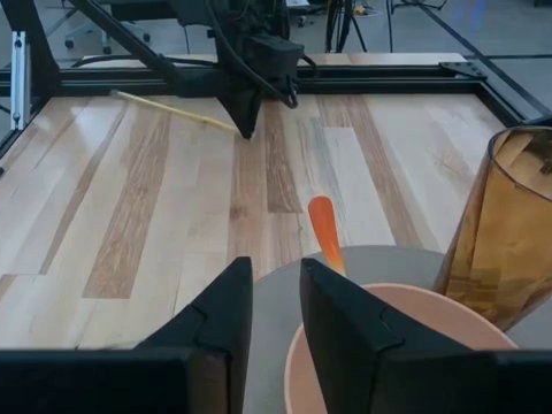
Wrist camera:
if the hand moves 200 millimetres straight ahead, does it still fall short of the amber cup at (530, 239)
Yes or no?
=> No
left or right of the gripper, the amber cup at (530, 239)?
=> Right
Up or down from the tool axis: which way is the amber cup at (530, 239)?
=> Down
